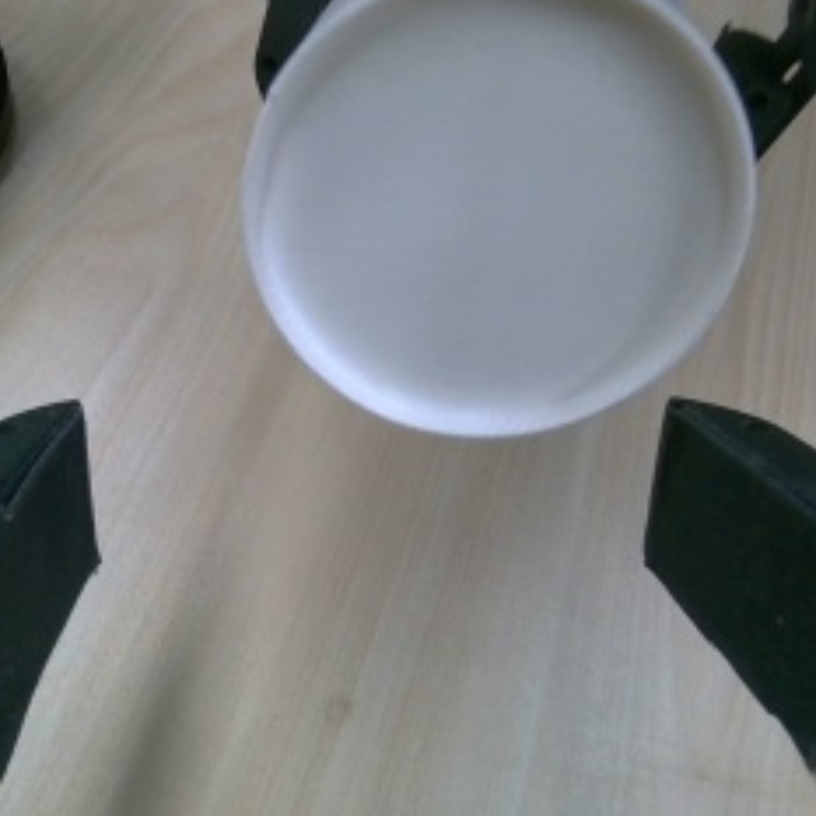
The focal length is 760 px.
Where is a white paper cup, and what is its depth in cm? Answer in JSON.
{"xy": [502, 183], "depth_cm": 8.7}
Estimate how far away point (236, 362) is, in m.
0.19
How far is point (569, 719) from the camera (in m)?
0.17
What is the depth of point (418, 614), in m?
0.17
